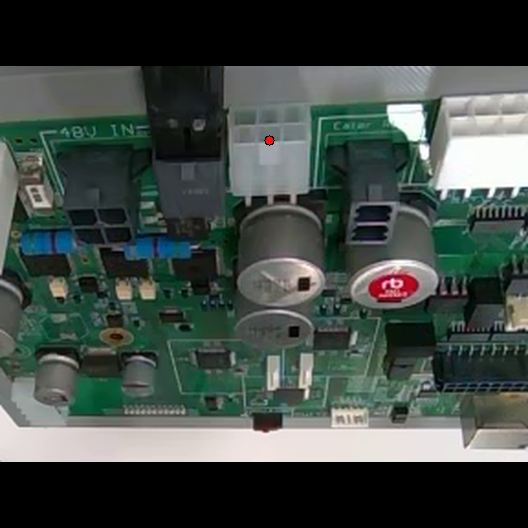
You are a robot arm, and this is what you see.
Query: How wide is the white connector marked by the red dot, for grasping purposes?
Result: 1.4 centimeters
